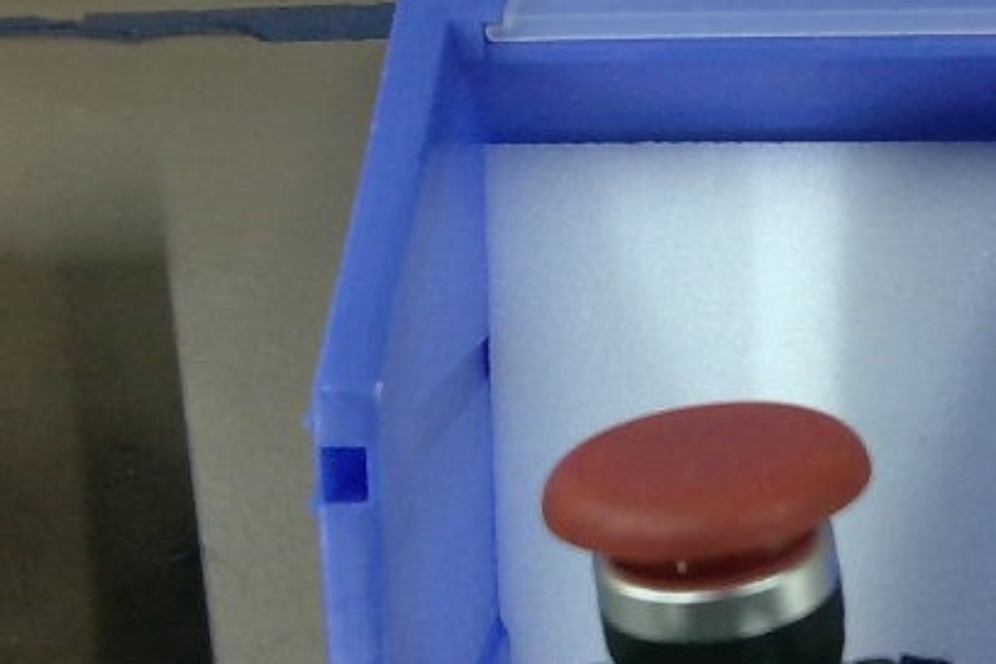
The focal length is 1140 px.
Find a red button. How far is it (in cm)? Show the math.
Location: (731, 482)
Opposite edges: (544, 512), (868, 463)
Size in pixels = sqrt((868 - 544)**2 + (512 - 463)**2) = 328 px
Real size ~ 4.2 cm
Distance = focal length * real size / size in pixels = 1140 * 4.2 / 328 = 14.6 cm
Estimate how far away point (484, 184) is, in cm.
30.3
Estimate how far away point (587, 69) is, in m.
0.269
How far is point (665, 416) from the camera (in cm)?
16.1
